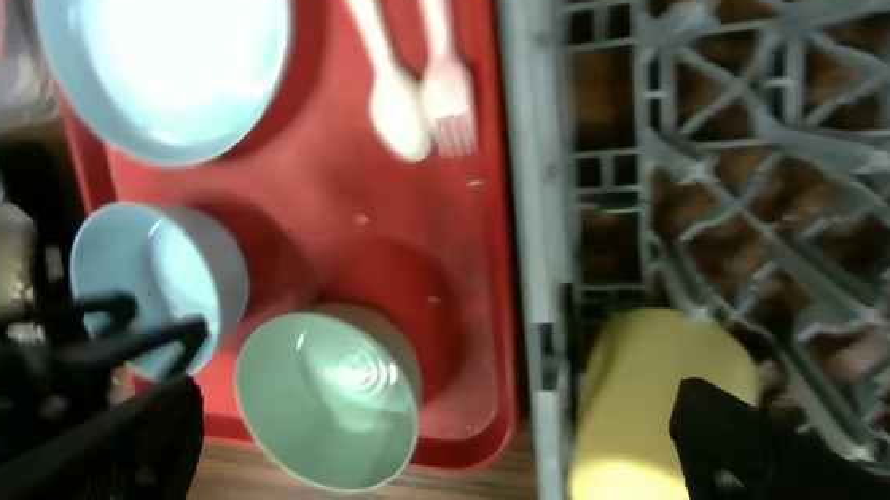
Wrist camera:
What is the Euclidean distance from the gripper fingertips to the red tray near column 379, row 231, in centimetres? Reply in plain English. From the fingertips, the distance to the red tray near column 379, row 231 comes to 22.8 cm.
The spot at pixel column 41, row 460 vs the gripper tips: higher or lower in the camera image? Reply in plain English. In the camera image, the spot at pixel column 41, row 460 appears lower than the gripper tips.
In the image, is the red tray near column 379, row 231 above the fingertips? Yes.
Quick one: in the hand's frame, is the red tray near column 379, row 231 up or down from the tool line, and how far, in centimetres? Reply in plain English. In gripper coordinates, the vertical correction needed to align with the red tray near column 379, row 231 is 7.2 cm down.
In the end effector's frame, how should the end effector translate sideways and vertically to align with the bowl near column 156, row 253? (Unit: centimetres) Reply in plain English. To center the bowl near column 156, row 253 on the tool axis, the gripper moves 20.2 cm to the left and 11.0 cm down.
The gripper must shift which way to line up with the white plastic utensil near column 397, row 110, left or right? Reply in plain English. With the gripper as reference, the white plastic utensil near column 397, row 110 sits to the left.
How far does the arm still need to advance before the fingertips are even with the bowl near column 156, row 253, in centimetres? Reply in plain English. The axial distance from the jaws to the bowl near column 156, row 253 is 25.0 cm.
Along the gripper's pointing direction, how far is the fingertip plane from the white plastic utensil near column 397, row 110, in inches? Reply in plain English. The forward distance from the fingertips along the tool axis to the white plastic utensil near column 397, row 110 is 8.5 in.
